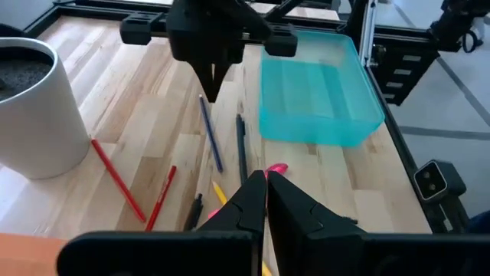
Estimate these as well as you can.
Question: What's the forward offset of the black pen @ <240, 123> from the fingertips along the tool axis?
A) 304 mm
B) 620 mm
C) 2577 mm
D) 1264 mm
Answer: A)

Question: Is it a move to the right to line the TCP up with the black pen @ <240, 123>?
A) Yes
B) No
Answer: B)

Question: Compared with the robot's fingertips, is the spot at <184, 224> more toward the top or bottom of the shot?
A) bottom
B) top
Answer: A)

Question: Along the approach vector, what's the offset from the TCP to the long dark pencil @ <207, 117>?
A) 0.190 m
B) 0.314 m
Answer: B)

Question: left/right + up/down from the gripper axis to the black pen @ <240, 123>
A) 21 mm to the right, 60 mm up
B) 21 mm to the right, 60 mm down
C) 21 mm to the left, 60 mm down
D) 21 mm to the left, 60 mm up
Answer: C)

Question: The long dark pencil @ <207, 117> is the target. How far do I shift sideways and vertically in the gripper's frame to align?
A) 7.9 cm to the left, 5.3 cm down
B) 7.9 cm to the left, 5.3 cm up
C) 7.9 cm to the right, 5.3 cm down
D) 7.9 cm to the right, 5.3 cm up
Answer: A)

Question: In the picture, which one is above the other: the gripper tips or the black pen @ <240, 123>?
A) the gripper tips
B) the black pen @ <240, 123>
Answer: B)

